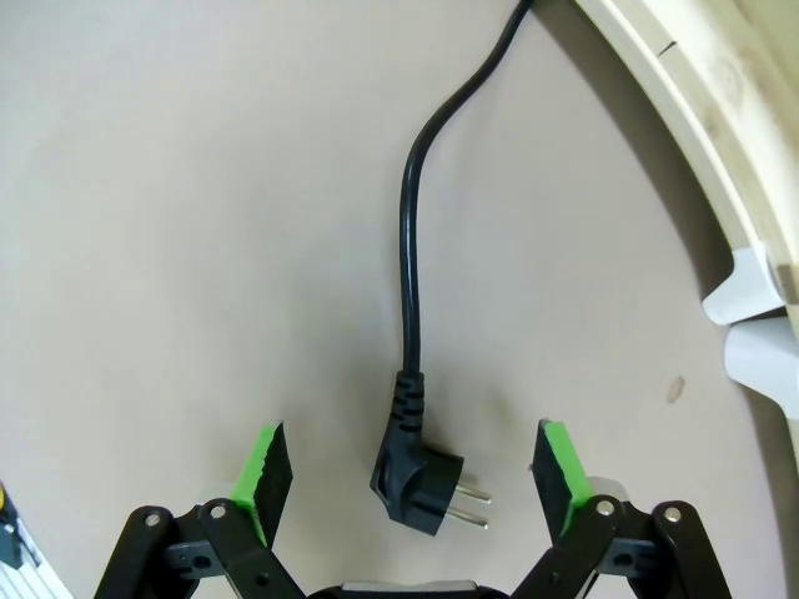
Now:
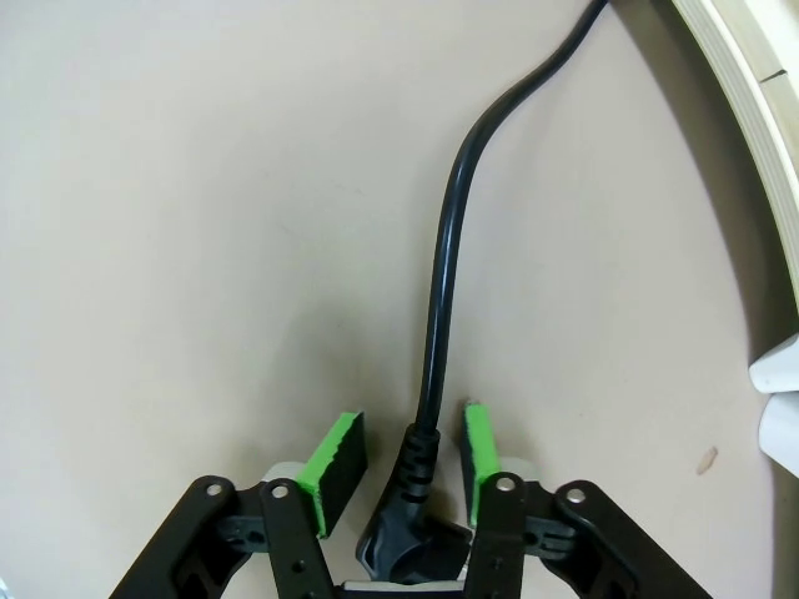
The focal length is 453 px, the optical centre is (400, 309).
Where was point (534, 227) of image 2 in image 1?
[483, 204]
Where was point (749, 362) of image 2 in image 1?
[701, 298]
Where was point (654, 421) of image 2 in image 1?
[615, 355]
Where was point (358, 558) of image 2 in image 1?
[373, 488]
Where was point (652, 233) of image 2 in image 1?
[587, 197]
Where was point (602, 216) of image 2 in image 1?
[540, 188]
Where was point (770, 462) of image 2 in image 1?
[742, 388]
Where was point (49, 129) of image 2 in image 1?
[78, 171]
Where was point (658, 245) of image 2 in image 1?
[594, 205]
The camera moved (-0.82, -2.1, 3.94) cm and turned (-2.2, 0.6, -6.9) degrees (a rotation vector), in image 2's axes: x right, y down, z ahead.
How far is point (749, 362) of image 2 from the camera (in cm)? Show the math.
Match in image 1: (701, 298)
Lens distortion: too large to triangulate
Depth ~ 17.7 cm
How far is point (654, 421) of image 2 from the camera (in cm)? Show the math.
Match in image 1: (615, 355)
Lens distortion: too large to triangulate
Depth ~ 17.0 cm
